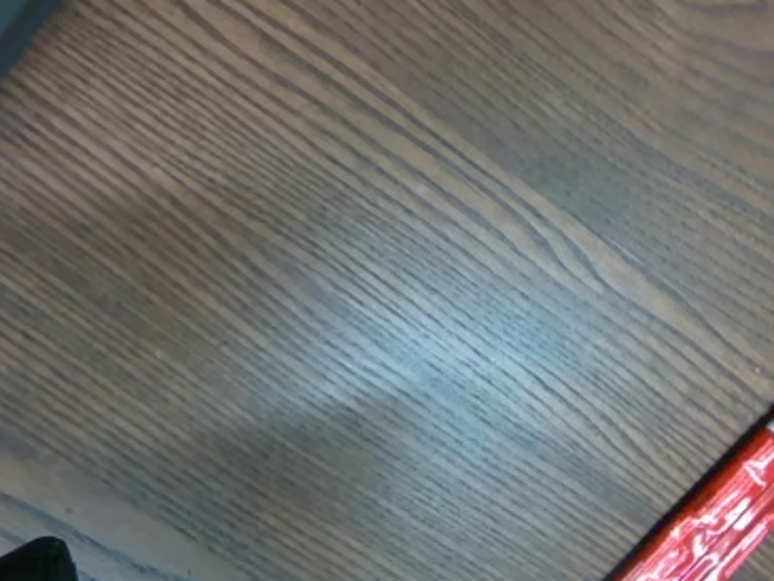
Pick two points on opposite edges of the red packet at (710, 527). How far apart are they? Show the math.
Real span ≈ 2.8 cm
Endpoints: (686, 505), (743, 559)
Apparent span = √((743 - 686)² + (559 - 505)²) = 79 px
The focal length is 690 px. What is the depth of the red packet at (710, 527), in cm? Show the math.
Depth = focal length × real span / apparent span = 690 × 2.8 / 79 = 24.5 cm
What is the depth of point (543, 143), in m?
0.244
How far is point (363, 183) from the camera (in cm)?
22.9
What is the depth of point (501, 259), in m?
0.239
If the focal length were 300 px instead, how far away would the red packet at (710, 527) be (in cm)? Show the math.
Depth = focal length × real span / apparent span = 300 × 2.8 / 79 = 10.6 cm
